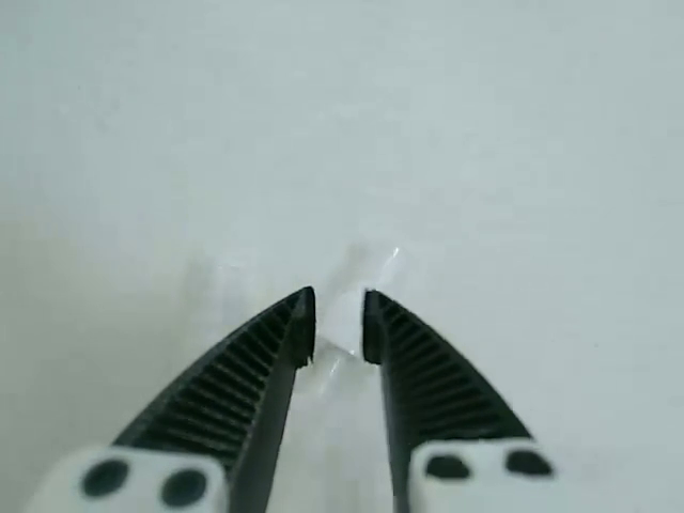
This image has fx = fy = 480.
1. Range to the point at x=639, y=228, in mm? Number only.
209
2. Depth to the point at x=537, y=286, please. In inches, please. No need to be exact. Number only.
8
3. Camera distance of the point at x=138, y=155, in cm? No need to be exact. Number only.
20
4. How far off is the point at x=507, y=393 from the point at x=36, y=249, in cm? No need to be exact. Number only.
19
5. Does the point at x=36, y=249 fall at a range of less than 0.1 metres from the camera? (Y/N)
N
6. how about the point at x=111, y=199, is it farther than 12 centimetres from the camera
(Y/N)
Y
